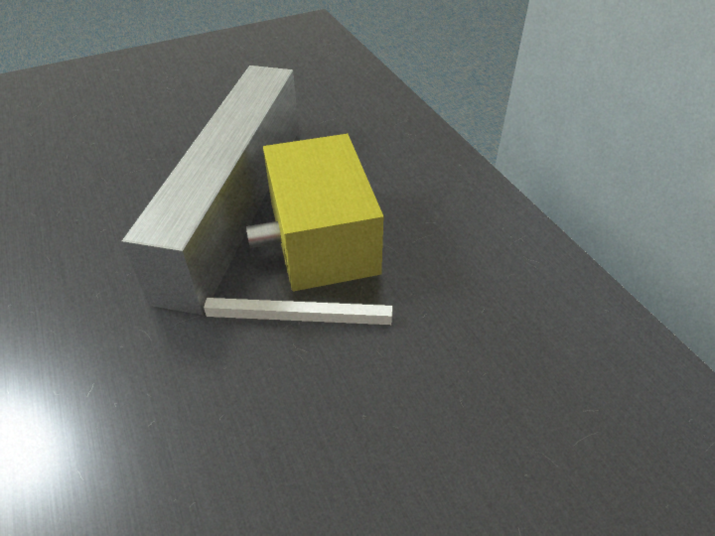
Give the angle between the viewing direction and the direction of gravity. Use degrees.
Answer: approximately 43°
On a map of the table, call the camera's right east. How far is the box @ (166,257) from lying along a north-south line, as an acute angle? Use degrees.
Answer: approximately 13°
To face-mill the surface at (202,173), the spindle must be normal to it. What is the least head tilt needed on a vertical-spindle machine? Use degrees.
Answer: approximately 0°
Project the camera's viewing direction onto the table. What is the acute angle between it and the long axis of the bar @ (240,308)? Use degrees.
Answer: approximately 86°
